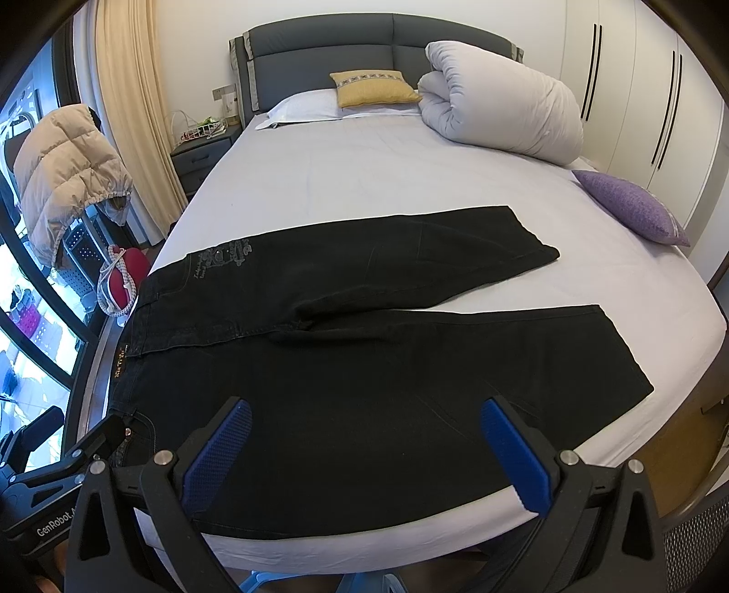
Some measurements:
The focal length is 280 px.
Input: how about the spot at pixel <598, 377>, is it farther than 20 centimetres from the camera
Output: yep
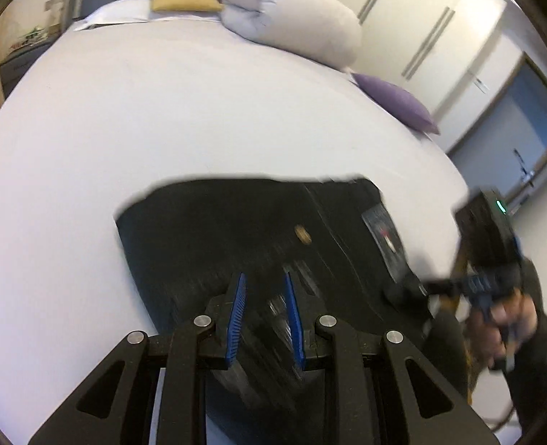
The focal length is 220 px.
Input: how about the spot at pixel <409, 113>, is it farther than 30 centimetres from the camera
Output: yep
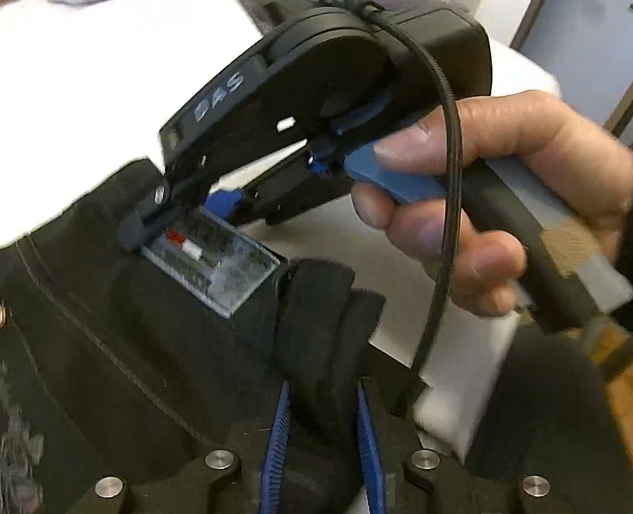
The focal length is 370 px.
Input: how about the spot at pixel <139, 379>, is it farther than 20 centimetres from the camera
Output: nope
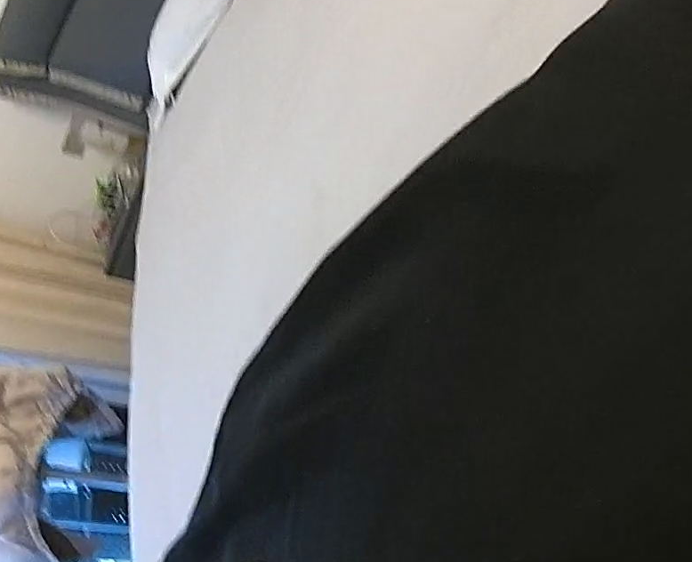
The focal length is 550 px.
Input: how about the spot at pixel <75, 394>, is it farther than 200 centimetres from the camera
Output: nope
